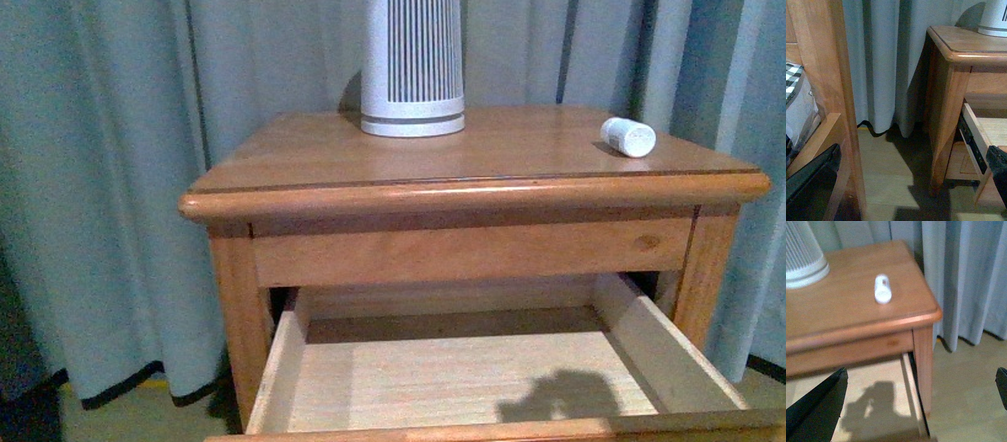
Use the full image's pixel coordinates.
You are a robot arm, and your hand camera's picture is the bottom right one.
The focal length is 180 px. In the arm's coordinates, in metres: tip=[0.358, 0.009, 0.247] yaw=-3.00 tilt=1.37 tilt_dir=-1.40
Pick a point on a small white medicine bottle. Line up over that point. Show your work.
Small white medicine bottle: at (881, 289)
Going straight down, the gripper lands at: (931, 440)
Gap right in the picture ~ -0.061 m
Gap up in the picture ~ 0.236 m
Picture right, in the arm's axes = (cos(yaw), sin(yaw)) = (cos(-3.00), sin(-3.00)) = (-0.990, -0.141)
Picture up, in the arm's axes = (-sin(yaw), cos(yaw)) = (0.141, -0.990)
Move = gap right * picture right + gap up * picture up = -0.061 * (-0.990, -0.141) + 0.236 * (0.141, -0.990) = (0.094, -0.225) m
Target = tip + move = (0.358, 0.009) + (0.094, -0.225) = (0.452, -0.216) m
Distance to move = sqrt(0.094**2 + (-0.225)**2) = 0.244 m
Lined up before the move (within 0.02 m)? 0.244 >= 0.02, so no
